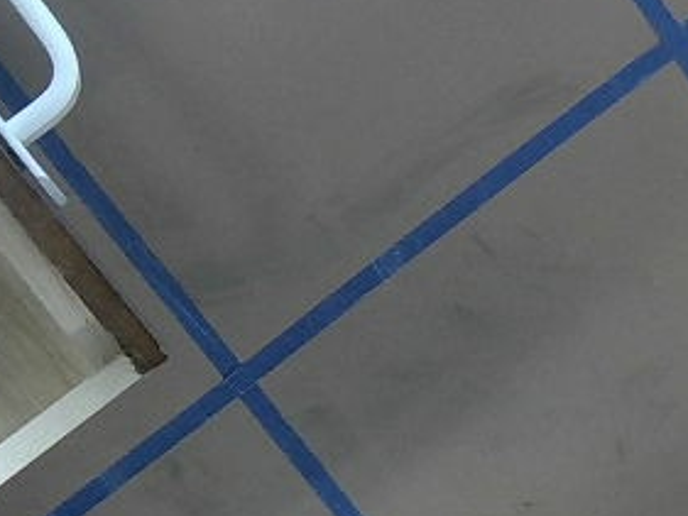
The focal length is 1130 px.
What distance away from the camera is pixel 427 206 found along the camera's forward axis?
495mm

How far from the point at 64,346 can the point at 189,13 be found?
17.7 centimetres

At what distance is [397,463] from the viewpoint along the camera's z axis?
1.628ft

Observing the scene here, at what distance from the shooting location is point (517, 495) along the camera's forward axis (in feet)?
1.640

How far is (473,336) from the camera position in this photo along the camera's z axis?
49.7cm

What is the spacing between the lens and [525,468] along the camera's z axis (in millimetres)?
500

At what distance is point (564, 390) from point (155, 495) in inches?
7.35

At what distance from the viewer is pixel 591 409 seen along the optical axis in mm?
501

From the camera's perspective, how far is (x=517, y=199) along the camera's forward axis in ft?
1.631

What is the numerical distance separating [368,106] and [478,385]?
0.130 m

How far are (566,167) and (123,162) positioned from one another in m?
0.191

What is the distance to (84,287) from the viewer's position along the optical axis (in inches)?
12.21

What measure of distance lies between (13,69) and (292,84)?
0.117 metres

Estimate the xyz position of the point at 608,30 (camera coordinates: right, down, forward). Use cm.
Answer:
(11.3, -9.7, 49.8)

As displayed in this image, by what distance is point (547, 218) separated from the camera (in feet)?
1.635

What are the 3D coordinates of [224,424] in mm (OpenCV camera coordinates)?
(-53, 73, 491)

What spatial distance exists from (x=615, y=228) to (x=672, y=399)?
0.081 meters

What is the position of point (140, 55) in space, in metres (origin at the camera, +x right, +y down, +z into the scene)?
(-0.086, -0.085, 0.486)
